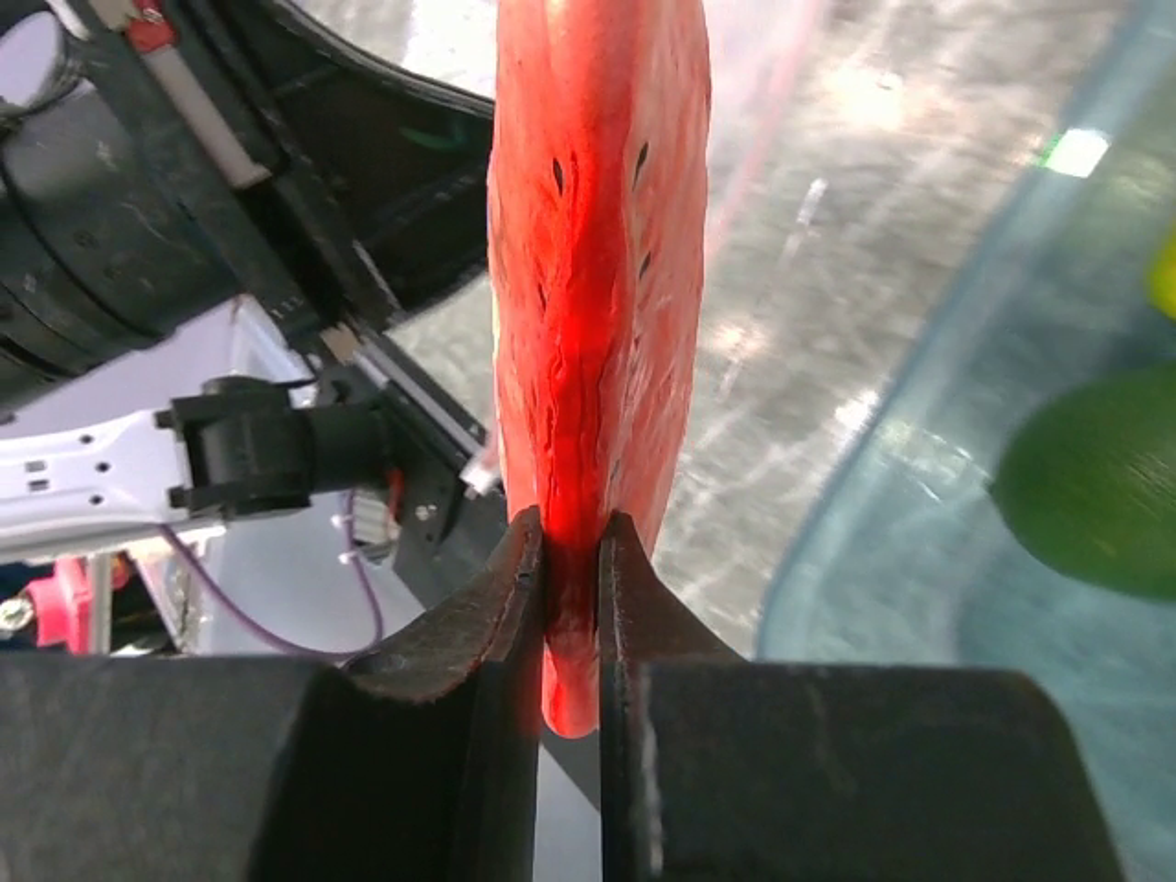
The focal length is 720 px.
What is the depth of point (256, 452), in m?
0.439
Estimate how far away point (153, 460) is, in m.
0.411
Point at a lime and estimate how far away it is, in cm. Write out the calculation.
Position in the image: (1085, 486)
Opposite edges: (1082, 388), (1082, 579)
Span in pixels = 579 − 388 = 191 px
True span ≈ 5.3 cm
Depth = focal length × true span ÷ span in pixels = 720 × 5.3 ÷ 191 = 20.0 cm
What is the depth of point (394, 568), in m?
0.550
